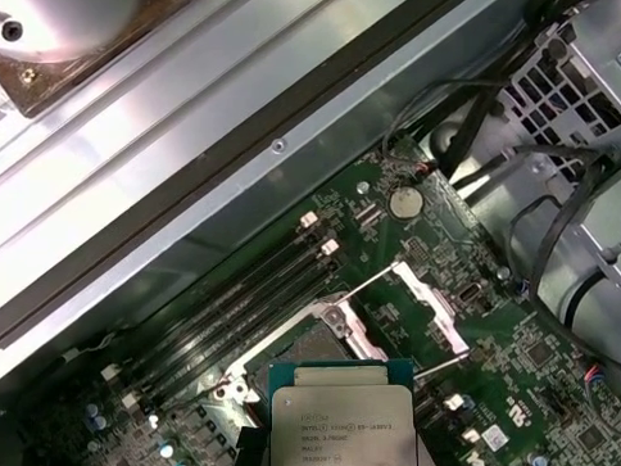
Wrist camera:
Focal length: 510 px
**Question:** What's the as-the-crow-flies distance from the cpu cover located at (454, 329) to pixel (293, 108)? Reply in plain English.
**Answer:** The direct distance between the cpu cover located at (454, 329) and pixel (293, 108) works out to 14.9 cm.

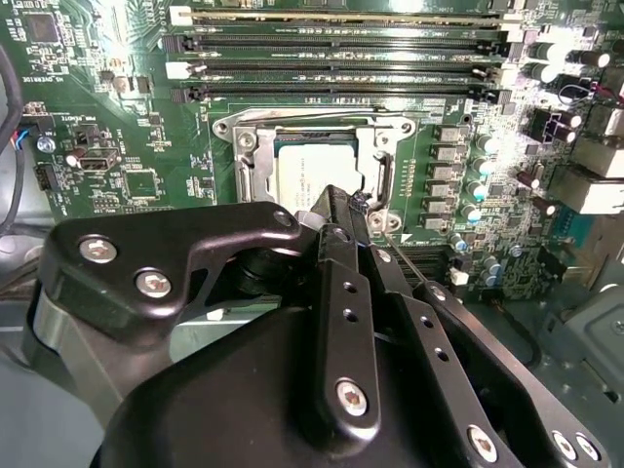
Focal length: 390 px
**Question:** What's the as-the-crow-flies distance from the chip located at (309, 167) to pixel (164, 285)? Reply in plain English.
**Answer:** The direct distance between the chip located at (309, 167) and pixel (164, 285) works out to 13.5 cm.

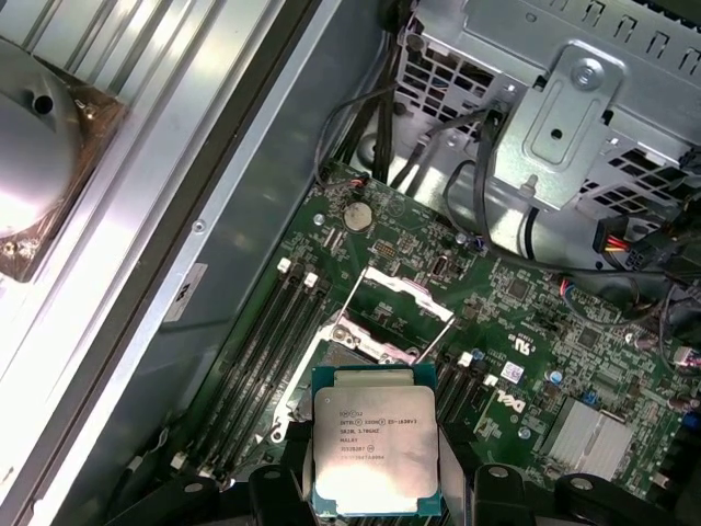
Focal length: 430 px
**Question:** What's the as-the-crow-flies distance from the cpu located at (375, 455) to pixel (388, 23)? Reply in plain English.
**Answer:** The direct distance between the cpu located at (375, 455) and pixel (388, 23) works out to 24.5 cm.

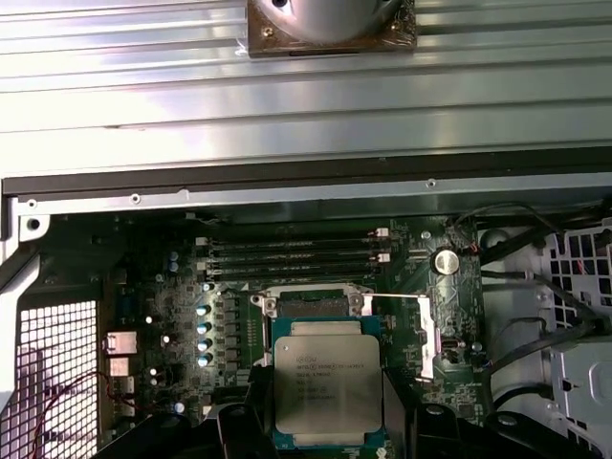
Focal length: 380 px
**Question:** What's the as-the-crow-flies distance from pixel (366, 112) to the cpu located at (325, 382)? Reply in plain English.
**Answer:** The direct distance between pixel (366, 112) and the cpu located at (325, 382) works out to 26.1 cm.

